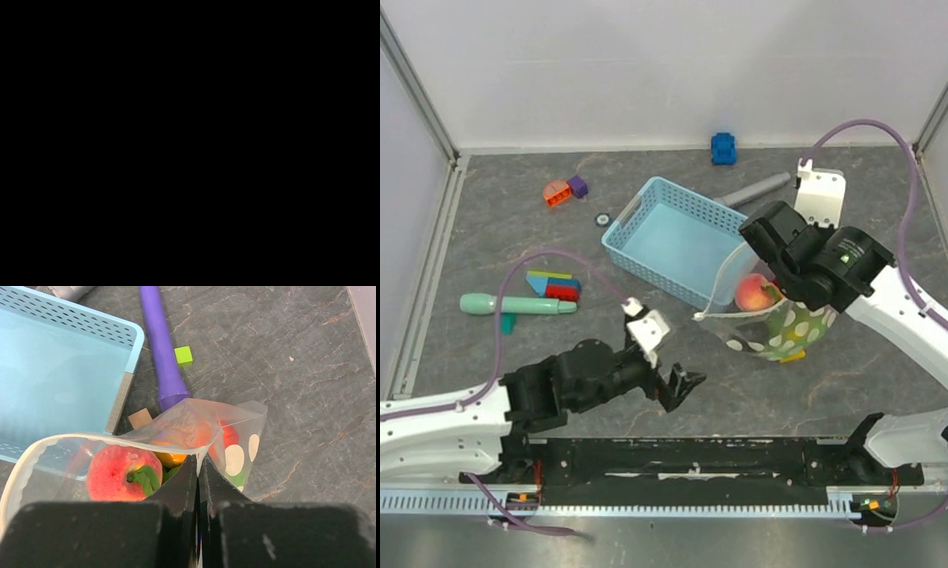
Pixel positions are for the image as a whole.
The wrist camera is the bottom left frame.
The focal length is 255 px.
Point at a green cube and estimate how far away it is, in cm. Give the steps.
Pixel: (182, 356)
Edges: (182, 347), (186, 367)
Size in pixels = √((186 - 182)² + (367 - 347)²) = 20 px
True size ≈ 3.1 cm
Distance = focal length · true size / size in pixels = 255 · 3.1 / 20 = 39.5 cm
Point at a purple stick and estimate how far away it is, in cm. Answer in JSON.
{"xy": [162, 351], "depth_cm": 37.9}
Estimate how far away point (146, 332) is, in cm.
39.7
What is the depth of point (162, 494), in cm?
8.4
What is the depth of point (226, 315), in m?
0.43
